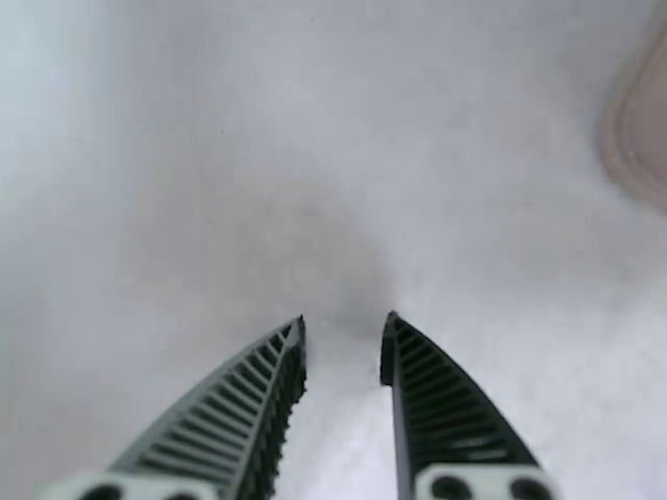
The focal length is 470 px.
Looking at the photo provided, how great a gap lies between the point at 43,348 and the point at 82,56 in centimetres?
8.9

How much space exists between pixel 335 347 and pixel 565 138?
86 mm

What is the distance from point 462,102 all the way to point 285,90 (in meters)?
0.050

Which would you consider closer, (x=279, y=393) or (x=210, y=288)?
(x=279, y=393)

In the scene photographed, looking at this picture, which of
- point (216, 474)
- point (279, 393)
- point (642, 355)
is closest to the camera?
point (216, 474)

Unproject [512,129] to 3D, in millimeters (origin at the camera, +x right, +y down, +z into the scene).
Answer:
(49, -33, 129)

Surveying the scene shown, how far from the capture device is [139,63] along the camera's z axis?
0.139 m

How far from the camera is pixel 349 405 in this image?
137 mm

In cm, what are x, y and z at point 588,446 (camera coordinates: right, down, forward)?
(7.0, 5.4, 13.0)

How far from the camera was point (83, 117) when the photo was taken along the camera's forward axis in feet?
0.464

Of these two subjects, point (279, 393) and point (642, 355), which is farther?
point (642, 355)

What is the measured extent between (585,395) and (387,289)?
0.061 metres

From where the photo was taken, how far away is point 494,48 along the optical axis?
128 mm

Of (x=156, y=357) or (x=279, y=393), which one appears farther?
(x=156, y=357)

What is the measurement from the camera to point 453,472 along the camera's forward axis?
74 mm

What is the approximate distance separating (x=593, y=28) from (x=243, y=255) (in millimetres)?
114

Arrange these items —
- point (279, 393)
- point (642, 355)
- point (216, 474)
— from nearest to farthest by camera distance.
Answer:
1. point (216, 474)
2. point (279, 393)
3. point (642, 355)

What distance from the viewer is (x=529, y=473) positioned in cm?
7.3

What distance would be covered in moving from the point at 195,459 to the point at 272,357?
34 mm

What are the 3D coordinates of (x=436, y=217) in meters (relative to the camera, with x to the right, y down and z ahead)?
(0.029, -0.009, 0.132)

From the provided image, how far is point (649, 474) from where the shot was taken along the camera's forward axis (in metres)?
0.128

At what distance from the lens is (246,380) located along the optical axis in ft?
0.322

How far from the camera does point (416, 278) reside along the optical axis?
5.24 inches
